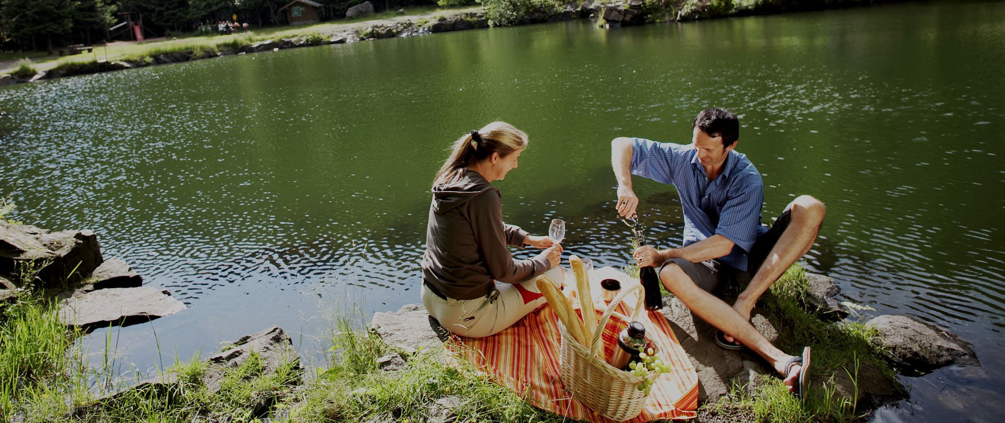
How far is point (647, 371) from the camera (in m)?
3.537
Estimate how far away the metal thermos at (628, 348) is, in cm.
370.5
